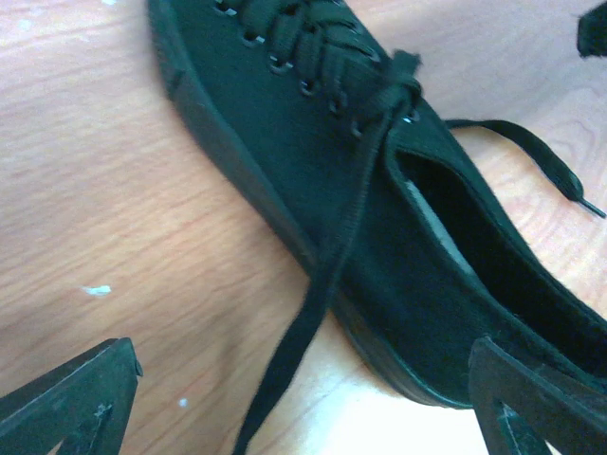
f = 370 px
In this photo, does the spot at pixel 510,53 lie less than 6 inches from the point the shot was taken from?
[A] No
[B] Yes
A
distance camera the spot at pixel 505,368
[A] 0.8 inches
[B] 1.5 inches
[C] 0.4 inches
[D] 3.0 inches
D
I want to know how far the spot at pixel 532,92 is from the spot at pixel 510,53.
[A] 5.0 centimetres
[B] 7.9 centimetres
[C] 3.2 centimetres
C
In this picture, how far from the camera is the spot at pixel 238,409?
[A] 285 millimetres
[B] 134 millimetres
B
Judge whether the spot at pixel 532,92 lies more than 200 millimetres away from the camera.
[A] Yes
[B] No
A
